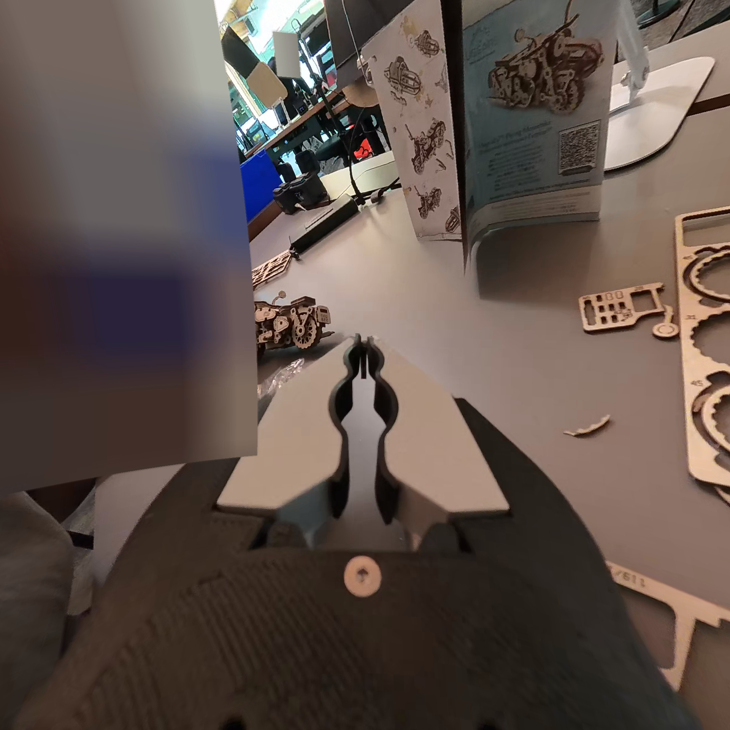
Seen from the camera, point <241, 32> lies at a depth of 458.5 centimeters.
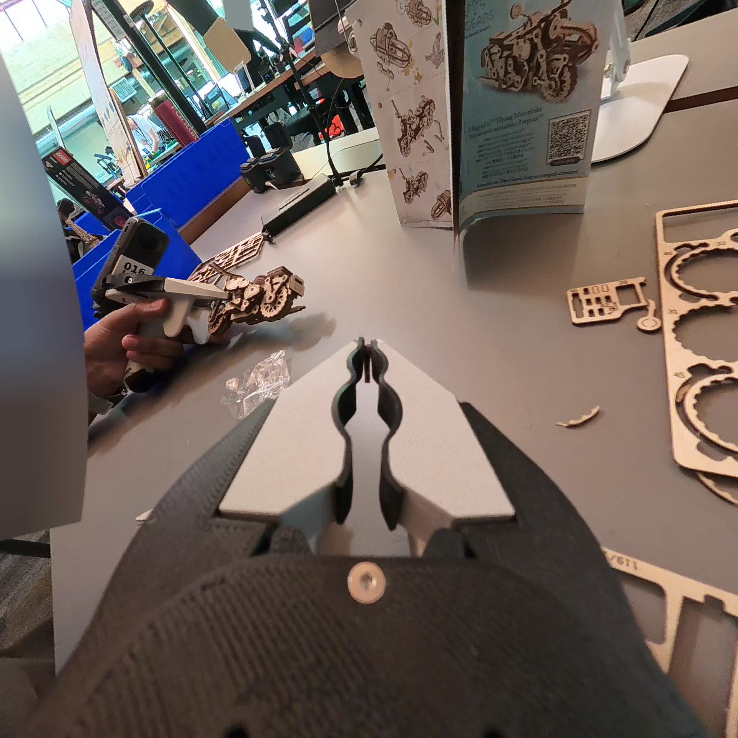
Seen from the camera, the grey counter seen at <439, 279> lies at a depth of 25.7 centimeters.
